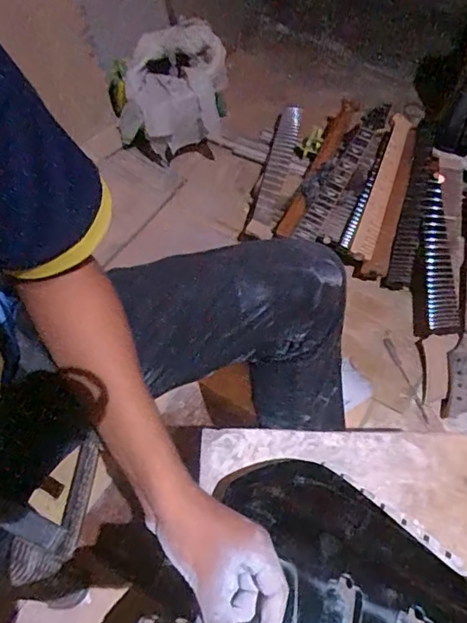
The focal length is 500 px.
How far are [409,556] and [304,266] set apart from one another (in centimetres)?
34.1

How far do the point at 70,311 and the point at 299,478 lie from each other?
0.347 metres

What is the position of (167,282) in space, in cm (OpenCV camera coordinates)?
(-7.5, -3.3, 57.0)

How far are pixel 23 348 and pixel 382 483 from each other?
1.525ft

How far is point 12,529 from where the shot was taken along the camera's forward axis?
1.521 feet

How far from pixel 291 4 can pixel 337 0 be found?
0.619 feet

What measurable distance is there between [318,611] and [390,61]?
159.1cm

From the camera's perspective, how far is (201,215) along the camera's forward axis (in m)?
1.416

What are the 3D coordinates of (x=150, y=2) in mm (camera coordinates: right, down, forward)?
(-205, -758, 1226)

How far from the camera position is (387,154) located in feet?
4.556

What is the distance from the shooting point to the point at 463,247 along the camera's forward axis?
124.3cm

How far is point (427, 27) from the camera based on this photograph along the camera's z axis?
4.601 ft

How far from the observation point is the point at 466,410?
1087mm

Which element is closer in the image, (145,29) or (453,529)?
(453,529)

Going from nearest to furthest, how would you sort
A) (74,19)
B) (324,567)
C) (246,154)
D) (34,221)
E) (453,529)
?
(34,221)
(324,567)
(453,529)
(74,19)
(246,154)

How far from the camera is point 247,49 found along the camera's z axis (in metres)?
1.788

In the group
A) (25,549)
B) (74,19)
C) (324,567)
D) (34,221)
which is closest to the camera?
(34,221)

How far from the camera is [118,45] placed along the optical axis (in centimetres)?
126.7

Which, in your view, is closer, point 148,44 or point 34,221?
point 34,221

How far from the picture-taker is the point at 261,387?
67.8 cm

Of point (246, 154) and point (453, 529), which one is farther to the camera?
point (246, 154)

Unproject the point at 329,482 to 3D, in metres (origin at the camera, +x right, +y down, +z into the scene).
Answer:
(0.115, 0.204, 0.598)

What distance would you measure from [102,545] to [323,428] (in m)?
0.554
